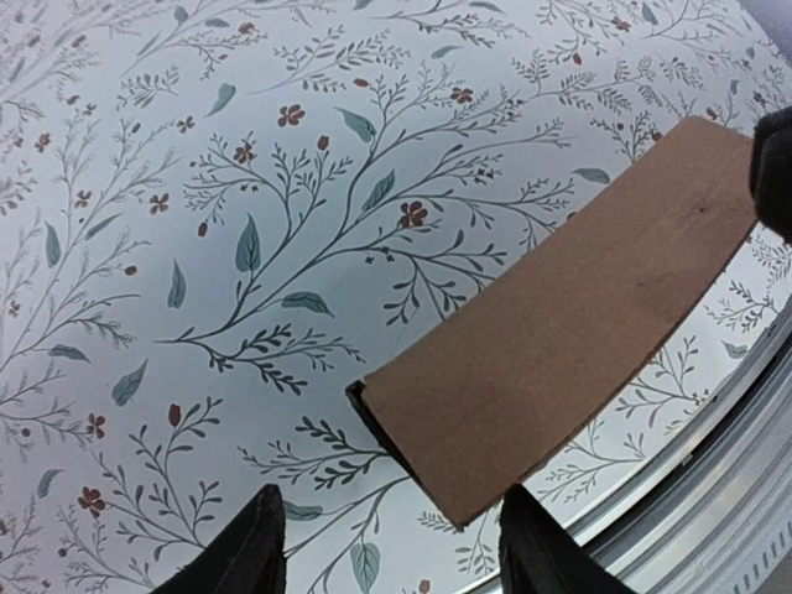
[request] In the gripper frame, how far must I translate up or down so I'm aligned with the cardboard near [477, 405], in cm?
[reply] 2.3 cm up
[request] What distance along the pointing axis separates the jaws from the cardboard, in cm?
[reply] 1.3 cm
[request] Which way is the cardboard from the fingertips, left or right, and how far, in cm?
[reply] 1.9 cm to the right
